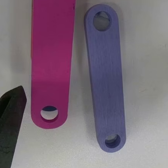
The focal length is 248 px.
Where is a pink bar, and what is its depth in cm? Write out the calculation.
Pixel: (52, 47)
Opposite edges: (31, 48), (72, 49)
Apparent size = √((72 − 31)² + (49 − 48)²) = 41 px
Physical size ≈ 2.0 cm
Depth = focal length × physical size ÷ apparent size = 248 × 2.0 ÷ 41 = 12.1 cm
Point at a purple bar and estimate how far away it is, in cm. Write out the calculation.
Pixel: (105, 77)
Opposite edges: (99, 4), (112, 152)
Apparent size = √((112 − 99)² + (152 − 4)²) = 149 px
Physical size ≈ 8.7 cm
Depth = focal length × physical size ÷ apparent size = 248 × 8.7 ÷ 149 = 14.5 cm
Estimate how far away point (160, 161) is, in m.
0.179
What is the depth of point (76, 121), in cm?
15.2
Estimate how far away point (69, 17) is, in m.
0.119
